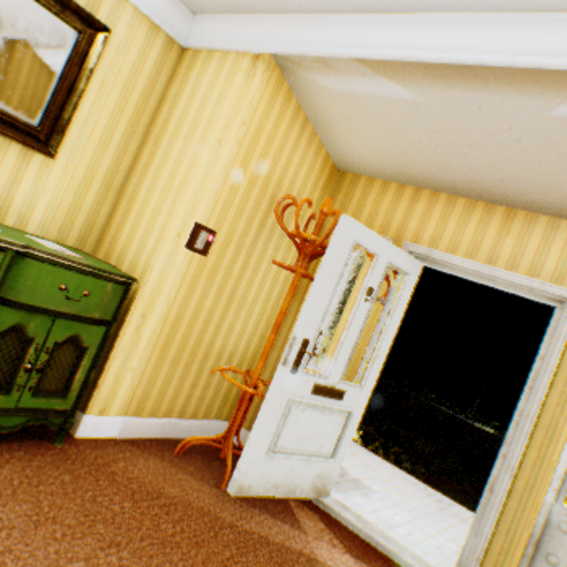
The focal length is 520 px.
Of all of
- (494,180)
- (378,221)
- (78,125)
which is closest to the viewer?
(78,125)

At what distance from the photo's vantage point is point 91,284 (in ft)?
10.4

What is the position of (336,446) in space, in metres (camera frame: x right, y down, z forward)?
(0.42, 1.31, 4.31)

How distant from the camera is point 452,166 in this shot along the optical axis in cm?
399

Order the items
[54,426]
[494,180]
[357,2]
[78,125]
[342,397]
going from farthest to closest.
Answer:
1. [342,397]
2. [494,180]
3. [78,125]
4. [54,426]
5. [357,2]

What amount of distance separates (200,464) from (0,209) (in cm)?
238

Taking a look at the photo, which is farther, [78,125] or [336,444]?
[336,444]

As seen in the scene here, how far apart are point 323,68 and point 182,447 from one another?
122 inches

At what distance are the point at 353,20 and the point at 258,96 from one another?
1.11 metres

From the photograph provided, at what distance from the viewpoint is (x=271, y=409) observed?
145 inches

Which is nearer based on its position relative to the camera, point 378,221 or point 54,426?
point 54,426

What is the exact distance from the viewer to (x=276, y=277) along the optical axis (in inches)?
191

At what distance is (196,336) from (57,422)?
4.16 feet

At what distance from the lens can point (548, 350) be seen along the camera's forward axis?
3.74m

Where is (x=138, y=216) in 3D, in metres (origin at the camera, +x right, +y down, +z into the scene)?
(-1.10, -0.52, 3.88)

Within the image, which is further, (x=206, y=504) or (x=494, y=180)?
(x=494, y=180)

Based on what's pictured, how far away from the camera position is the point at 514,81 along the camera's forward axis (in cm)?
292

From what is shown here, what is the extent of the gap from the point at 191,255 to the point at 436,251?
1.99 metres

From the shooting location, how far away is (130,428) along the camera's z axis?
4.03 meters

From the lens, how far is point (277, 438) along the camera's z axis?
381 cm

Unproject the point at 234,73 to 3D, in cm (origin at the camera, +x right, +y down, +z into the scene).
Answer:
(-36, -154, 370)

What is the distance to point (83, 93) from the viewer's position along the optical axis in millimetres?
3503

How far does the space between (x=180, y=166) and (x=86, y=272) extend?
3.63ft
